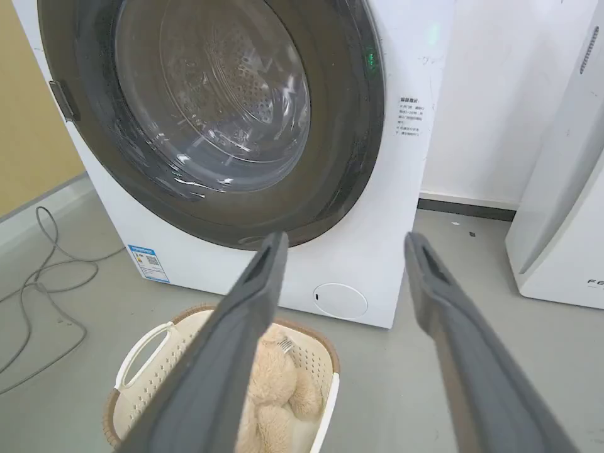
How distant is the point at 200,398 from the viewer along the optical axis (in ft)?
0.210

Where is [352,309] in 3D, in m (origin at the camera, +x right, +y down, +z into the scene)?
(0.104, 0.171, 0.631)

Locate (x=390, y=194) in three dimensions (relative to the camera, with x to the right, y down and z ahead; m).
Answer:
(0.129, -0.047, 0.441)

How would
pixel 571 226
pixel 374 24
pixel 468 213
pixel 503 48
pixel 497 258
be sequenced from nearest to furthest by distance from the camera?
pixel 374 24, pixel 571 226, pixel 503 48, pixel 497 258, pixel 468 213

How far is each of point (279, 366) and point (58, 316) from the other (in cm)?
59.4

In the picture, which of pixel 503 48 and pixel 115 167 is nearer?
pixel 115 167

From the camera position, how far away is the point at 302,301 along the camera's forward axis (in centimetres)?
66.5

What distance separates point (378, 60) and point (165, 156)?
0.394 m

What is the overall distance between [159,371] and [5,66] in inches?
39.01

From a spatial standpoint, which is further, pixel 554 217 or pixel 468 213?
pixel 468 213

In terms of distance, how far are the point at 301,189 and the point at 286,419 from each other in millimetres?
347

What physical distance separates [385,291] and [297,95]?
0.371 m

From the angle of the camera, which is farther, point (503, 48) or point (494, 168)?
point (494, 168)

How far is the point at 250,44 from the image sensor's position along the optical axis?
1.375ft

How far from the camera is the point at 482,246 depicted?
853 millimetres

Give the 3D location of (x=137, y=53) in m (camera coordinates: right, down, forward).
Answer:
(-0.238, -0.252, 0.471)

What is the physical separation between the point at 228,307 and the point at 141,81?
53.3cm

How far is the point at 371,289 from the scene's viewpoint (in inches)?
22.76

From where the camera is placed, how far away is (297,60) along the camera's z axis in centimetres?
39.8

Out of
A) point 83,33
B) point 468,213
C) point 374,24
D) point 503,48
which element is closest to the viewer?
point 374,24

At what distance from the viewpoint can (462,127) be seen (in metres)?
0.810

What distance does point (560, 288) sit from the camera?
0.634 metres

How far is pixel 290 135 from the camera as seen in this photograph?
484 millimetres
